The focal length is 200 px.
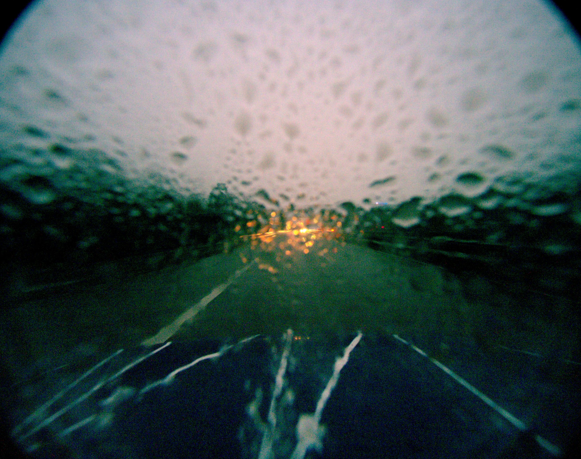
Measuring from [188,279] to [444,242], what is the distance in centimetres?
1055

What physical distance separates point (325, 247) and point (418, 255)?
7.50 m

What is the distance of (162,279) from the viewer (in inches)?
318

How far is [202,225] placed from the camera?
31.9 meters

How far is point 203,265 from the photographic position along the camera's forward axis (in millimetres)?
10773

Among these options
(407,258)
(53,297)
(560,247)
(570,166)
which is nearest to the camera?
(560,247)

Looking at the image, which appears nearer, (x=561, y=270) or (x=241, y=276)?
(x=561, y=270)

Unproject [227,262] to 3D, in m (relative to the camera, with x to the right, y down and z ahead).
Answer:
(-3.63, 1.71, 11.50)

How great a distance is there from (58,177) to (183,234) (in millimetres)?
15574

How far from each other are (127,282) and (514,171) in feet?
259

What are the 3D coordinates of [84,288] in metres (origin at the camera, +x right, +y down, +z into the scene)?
(-7.33, 2.01, 7.22)

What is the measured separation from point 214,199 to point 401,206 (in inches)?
2411

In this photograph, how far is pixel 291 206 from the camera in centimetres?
4820

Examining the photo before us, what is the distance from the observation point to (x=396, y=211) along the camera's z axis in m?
56.5

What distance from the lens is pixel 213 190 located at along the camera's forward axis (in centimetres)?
7479

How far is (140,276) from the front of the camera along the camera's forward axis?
8942 mm

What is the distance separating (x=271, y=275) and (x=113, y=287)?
223 inches

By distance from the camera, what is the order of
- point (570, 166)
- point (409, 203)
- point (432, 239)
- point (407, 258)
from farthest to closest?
1. point (409, 203)
2. point (570, 166)
3. point (407, 258)
4. point (432, 239)

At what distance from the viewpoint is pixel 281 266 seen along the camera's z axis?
30.6 feet

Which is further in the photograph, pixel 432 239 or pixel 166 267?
pixel 166 267

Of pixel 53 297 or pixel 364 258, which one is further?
pixel 364 258

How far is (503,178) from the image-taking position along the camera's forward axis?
53.9 metres

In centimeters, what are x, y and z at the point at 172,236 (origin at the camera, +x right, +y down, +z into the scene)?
(-1699, 66, 2900)
